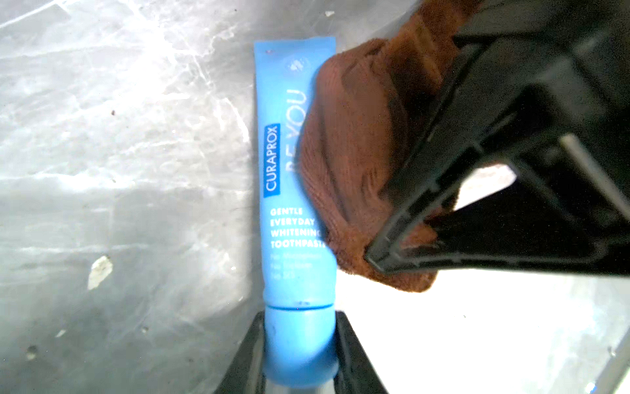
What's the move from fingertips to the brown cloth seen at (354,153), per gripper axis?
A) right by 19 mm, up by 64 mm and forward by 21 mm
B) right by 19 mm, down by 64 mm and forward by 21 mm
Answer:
A) right by 19 mm, up by 64 mm and forward by 21 mm
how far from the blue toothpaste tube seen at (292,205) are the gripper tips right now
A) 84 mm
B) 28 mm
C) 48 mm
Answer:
C) 48 mm
